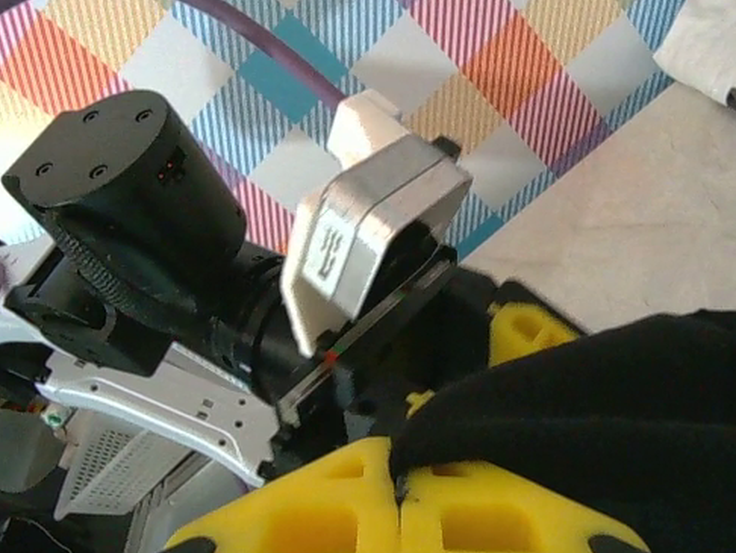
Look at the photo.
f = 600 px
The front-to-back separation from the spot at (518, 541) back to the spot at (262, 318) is 155 millimeters.
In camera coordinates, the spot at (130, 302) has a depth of 232 millimeters.
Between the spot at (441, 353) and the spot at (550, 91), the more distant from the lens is the spot at (550, 91).
